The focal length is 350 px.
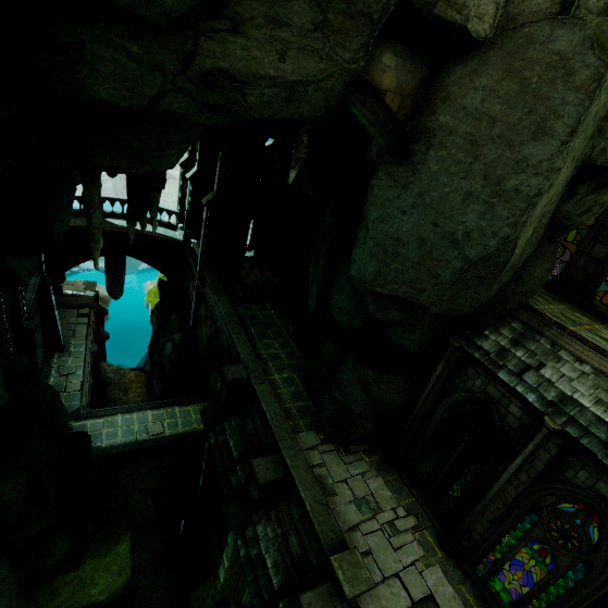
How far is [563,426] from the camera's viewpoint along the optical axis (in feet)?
27.4

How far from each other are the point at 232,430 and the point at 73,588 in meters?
7.57

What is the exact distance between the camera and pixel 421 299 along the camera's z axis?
936cm

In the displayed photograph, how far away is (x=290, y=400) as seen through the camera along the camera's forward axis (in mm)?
15004

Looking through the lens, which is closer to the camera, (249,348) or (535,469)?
(535,469)

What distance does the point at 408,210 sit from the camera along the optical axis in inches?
330

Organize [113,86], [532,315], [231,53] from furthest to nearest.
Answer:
1. [532,315]
2. [231,53]
3. [113,86]

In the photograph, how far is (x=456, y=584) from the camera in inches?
403

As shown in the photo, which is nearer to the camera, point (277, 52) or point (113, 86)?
point (113, 86)

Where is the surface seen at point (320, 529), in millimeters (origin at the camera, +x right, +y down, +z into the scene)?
(455, 6403, 9895)

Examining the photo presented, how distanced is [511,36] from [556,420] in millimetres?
8334

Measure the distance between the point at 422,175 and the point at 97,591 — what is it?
1792cm

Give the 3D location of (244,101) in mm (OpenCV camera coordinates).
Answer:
(-1017, -3422, 5880)

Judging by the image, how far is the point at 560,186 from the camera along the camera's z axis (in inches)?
290

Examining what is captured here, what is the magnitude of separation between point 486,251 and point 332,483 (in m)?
9.06

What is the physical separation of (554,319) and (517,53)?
6696mm

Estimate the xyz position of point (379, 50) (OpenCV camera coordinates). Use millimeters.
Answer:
(1382, -4687, 6461)

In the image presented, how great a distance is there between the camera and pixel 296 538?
35.1 ft

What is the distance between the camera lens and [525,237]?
7819 mm

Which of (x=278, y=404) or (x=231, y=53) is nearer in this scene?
(x=231, y=53)

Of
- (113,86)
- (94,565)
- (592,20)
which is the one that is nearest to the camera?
(113,86)

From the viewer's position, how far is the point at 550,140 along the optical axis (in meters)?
6.52

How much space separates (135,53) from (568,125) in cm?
723
